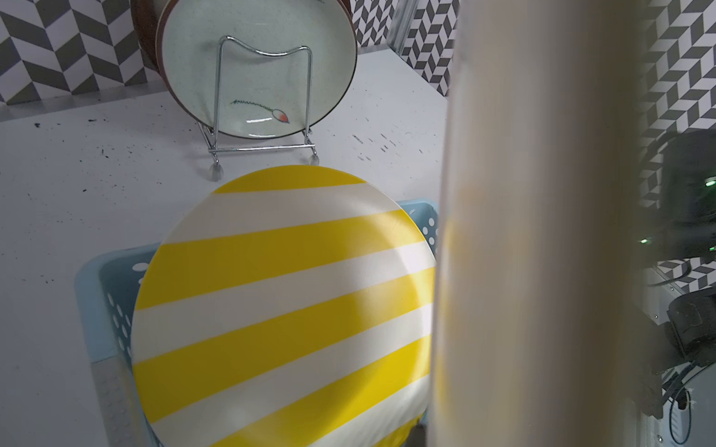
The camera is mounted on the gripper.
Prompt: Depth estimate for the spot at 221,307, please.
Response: 9.9 inches

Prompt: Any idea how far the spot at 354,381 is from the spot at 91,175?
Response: 12.8 inches

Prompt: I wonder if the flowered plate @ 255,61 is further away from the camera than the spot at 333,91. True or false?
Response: false

